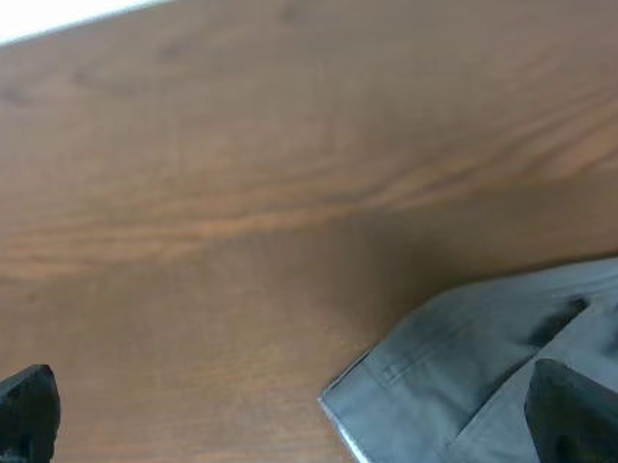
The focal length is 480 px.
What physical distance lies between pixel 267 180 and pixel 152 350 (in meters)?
0.162

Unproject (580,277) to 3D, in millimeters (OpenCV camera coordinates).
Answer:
(174, 29, 313)

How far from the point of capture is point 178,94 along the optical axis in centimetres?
46.6

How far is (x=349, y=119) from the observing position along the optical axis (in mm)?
415

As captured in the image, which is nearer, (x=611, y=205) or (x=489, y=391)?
(x=489, y=391)

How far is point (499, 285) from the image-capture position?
1.039 feet

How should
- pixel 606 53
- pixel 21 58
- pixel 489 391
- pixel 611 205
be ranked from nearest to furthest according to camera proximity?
pixel 489 391
pixel 611 205
pixel 606 53
pixel 21 58

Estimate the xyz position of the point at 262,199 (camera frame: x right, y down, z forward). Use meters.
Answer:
(-0.039, -0.027, 0.392)

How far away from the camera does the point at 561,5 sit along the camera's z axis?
43.5 centimetres

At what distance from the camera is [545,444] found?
90 millimetres

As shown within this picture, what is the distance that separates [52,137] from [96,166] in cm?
7.5

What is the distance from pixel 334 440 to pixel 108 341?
0.602 feet

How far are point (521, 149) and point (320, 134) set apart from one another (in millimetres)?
161

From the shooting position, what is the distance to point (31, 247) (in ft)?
1.345

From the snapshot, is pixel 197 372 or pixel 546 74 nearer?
pixel 197 372

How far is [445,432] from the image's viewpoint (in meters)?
0.279

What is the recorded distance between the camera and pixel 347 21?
0.474 metres

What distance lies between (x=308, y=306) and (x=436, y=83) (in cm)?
22.7

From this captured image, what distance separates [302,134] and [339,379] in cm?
21.2

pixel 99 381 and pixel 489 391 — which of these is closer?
pixel 489 391

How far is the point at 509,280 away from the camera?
320mm

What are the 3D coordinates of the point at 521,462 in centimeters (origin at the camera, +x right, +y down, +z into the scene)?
(11.8, 12.9, 27.1)

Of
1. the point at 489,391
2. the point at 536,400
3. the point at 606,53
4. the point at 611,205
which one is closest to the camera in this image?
the point at 536,400
